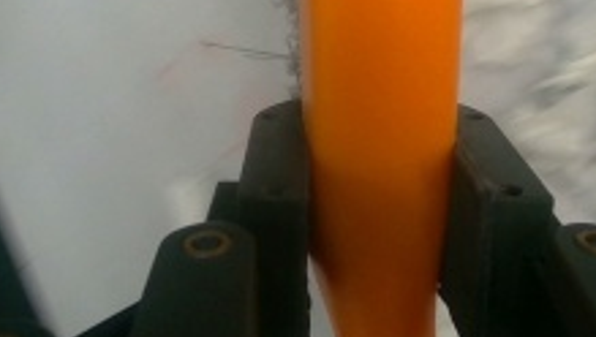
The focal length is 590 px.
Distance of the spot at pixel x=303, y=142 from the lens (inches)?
3.7in.

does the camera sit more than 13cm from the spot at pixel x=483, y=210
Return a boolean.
False

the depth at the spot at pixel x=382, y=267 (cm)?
9.1cm.

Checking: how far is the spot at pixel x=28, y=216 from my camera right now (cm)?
23.6cm.

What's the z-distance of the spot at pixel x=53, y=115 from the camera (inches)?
9.3in.

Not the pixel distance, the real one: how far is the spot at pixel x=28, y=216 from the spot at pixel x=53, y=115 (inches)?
1.6in.

